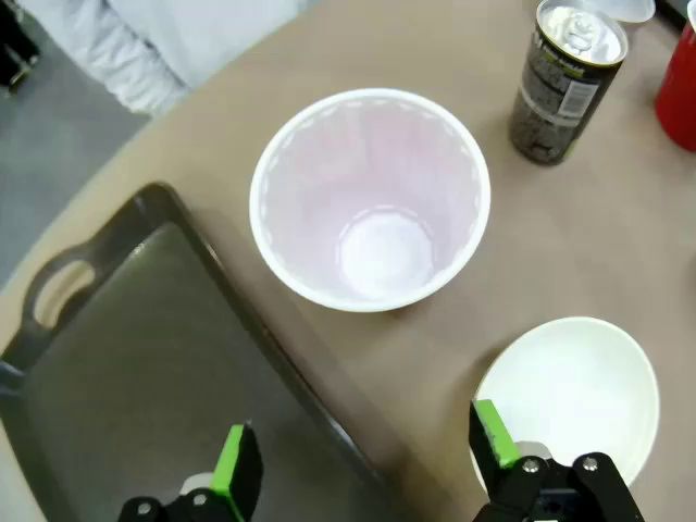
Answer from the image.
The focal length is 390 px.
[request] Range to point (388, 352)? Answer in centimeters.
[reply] ~23.0 centimeters.
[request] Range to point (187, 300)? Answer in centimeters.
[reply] ~24.1 centimeters.
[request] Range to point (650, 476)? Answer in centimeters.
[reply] ~19.5 centimeters.
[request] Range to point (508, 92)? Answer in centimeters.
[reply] ~27.0 centimeters.
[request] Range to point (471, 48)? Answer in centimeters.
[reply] ~28.5 centimeters.
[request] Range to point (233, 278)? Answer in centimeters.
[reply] ~22.4 centimeters.
